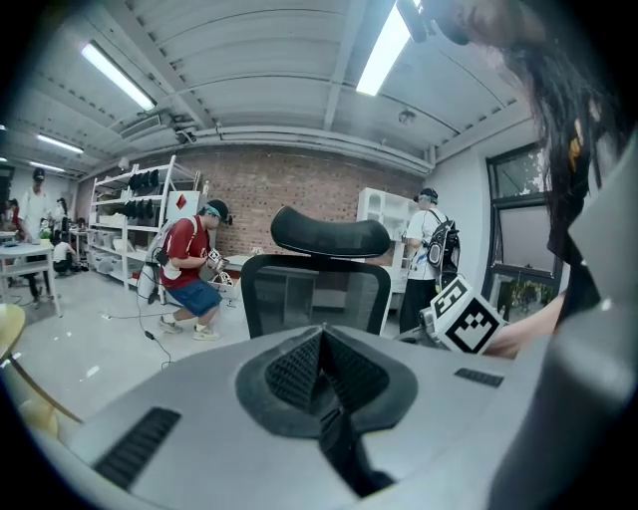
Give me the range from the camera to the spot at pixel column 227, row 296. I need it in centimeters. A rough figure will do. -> 144 cm
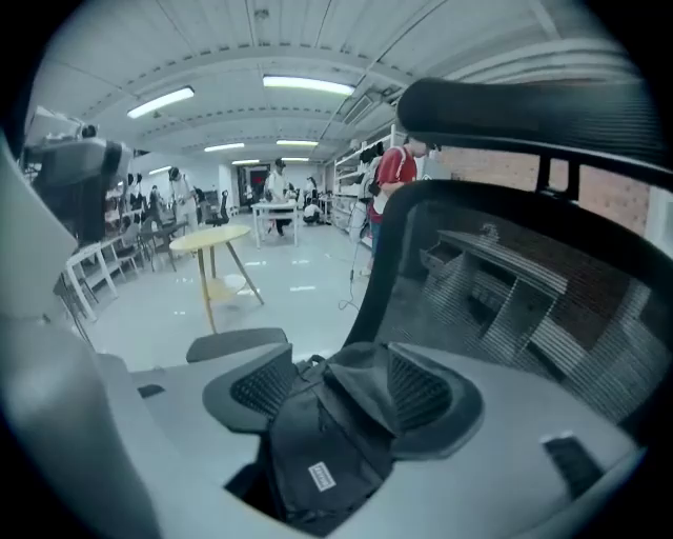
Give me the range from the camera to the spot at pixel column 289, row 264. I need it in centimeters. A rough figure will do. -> 217 cm
